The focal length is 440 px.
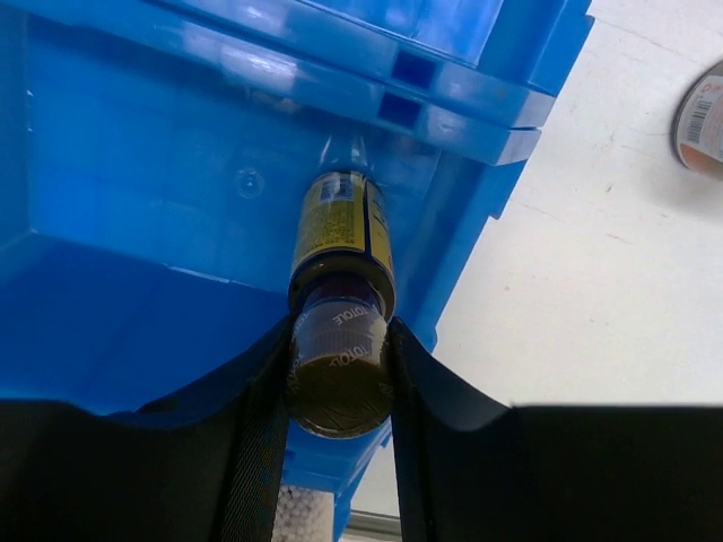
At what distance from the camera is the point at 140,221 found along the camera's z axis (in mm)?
244

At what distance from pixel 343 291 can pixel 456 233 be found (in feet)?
0.273

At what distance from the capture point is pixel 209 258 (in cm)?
25.6

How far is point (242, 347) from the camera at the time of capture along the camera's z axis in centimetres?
22.1

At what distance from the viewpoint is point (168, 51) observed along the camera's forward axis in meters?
0.110

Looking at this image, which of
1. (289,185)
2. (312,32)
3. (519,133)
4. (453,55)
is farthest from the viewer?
(289,185)

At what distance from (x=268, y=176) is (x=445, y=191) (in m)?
0.093

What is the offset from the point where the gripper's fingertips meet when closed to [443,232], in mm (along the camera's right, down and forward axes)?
(45, -39, 64)

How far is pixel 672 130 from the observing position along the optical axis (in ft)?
0.766

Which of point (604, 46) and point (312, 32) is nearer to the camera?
point (312, 32)

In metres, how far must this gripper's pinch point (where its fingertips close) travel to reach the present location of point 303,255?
0.030

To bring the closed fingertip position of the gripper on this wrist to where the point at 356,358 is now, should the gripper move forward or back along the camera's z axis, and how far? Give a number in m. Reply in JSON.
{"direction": "back", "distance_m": 0.040}

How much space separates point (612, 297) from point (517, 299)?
63mm

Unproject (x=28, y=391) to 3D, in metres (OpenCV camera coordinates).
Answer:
(-0.125, 0.043, 0.164)

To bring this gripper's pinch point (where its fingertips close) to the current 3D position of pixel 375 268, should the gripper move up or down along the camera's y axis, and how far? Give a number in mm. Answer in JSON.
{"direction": "up", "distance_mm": 20}

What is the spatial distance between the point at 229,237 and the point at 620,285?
0.798ft

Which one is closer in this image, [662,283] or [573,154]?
[573,154]

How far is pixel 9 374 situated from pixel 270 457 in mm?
137

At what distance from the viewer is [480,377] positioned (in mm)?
313

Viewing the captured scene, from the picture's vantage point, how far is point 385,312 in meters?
0.151

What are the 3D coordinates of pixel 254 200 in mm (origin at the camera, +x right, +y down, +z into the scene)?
(-58, -42, 241)

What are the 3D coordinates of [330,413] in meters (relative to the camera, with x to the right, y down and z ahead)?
(-0.008, 0.035, 0.114)

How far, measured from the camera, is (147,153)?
0.743ft

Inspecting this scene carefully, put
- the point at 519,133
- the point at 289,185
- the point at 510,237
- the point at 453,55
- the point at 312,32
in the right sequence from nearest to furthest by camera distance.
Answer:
the point at 312,32
the point at 519,133
the point at 453,55
the point at 289,185
the point at 510,237

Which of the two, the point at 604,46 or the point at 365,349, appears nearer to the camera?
the point at 365,349

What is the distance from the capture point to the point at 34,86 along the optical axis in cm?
20.8

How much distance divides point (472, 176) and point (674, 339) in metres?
0.218
